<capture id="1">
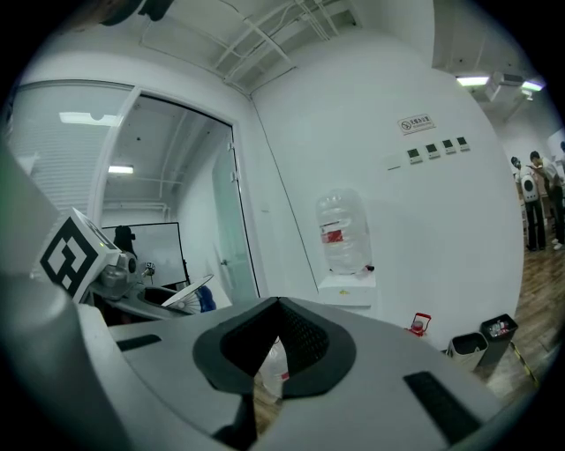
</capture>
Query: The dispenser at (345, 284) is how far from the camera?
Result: Relative to the camera, the dispenser at (345, 284) sits at a depth of 608 mm.
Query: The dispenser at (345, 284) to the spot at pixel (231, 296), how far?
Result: The segment joining the dispenser at (345, 284) and the spot at pixel (231, 296) has a length of 1614 mm.
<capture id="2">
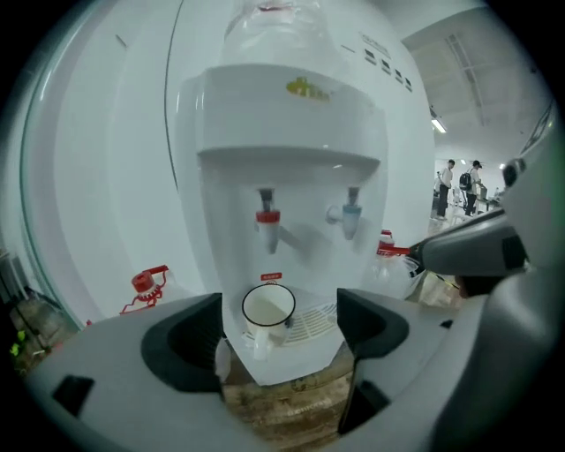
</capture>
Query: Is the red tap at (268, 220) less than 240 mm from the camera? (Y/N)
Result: Y.
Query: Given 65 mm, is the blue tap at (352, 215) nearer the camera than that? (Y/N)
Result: N.
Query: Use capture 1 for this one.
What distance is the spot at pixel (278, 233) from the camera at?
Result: The range from the camera to the spot at pixel (278, 233) is 1155 mm.
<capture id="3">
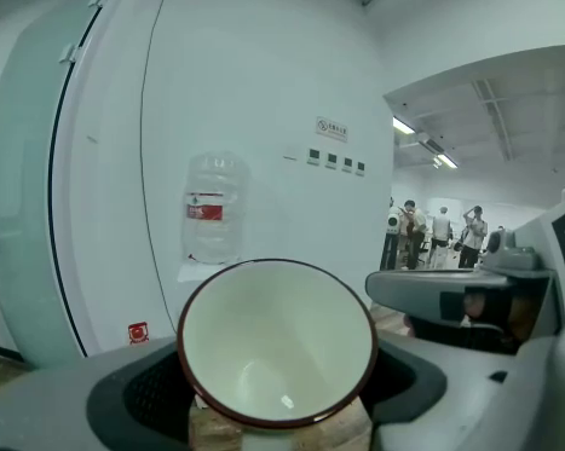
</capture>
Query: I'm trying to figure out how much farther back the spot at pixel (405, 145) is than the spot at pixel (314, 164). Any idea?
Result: The front-to-back separation from the spot at pixel (314, 164) back to the spot at pixel (405, 145) is 2638 mm.
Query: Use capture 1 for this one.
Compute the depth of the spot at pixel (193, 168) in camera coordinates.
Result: The depth at the spot at pixel (193, 168) is 2373 mm.
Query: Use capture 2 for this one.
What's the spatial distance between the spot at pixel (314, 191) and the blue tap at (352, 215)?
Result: Measured point to point, the spot at pixel (314, 191) and the blue tap at (352, 215) are 62 mm apart.
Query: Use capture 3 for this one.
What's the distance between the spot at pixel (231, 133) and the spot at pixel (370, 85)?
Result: From the spot at pixel (231, 133) to the spot at pixel (370, 85) it is 1222 mm.
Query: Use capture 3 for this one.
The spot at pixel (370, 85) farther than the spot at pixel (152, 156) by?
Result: The depth gap between the spot at pixel (152, 156) and the farther spot at pixel (370, 85) is 489 mm.
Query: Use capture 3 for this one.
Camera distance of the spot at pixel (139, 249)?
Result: From where the picture was taken, the spot at pixel (139, 249) is about 746 mm away.
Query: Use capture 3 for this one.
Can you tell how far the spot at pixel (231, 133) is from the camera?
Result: The z-distance from the camera to the spot at pixel (231, 133) is 878 mm.
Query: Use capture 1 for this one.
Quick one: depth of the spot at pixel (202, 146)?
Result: The depth at the spot at pixel (202, 146) is 2099 mm.
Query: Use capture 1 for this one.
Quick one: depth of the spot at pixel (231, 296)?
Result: Measured from the camera, the spot at pixel (231, 296) is 1666 mm away.
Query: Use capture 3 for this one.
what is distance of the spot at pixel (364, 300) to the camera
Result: The camera is separated from the spot at pixel (364, 300) by 1505 mm.
